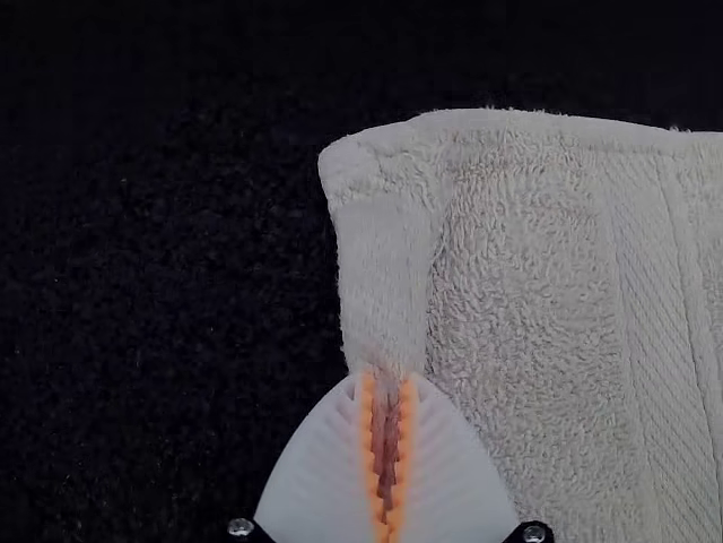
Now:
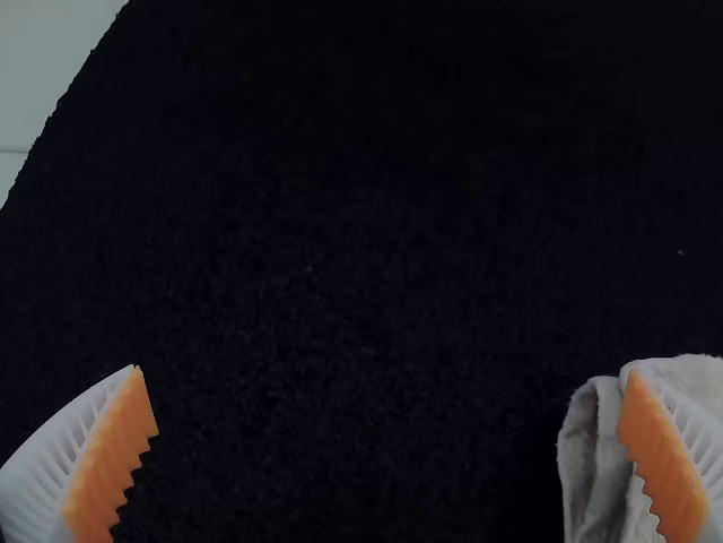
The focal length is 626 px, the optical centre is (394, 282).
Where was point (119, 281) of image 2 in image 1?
out of view
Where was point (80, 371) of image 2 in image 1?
out of view
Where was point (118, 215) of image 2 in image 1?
out of view
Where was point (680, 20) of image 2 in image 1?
out of view
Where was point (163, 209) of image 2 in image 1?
out of view
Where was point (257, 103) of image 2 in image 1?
out of view
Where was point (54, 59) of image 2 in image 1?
out of view
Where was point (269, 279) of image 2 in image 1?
out of view
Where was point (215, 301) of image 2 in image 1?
out of view
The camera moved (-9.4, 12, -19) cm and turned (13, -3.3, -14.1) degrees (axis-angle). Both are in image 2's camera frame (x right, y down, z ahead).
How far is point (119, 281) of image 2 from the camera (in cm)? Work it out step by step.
Match in image 1: out of view, so can't triangulate
Estimated depth ≈ 22.7 cm
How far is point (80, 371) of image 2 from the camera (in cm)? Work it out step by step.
Match in image 1: out of view, so can't triangulate
Estimated depth ≈ 20.6 cm
